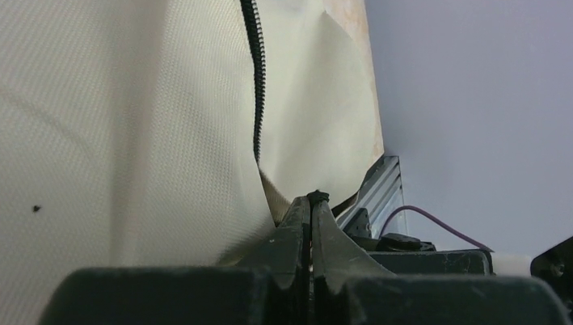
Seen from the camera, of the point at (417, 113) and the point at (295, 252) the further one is the point at (417, 113).
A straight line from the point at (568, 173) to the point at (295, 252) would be 72.8 centimetres long.
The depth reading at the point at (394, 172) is 76.7 centimetres.
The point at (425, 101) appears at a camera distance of 69.7 centimetres.
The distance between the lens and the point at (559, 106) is 57.2 centimetres.
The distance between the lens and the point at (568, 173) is 60.1 centimetres.
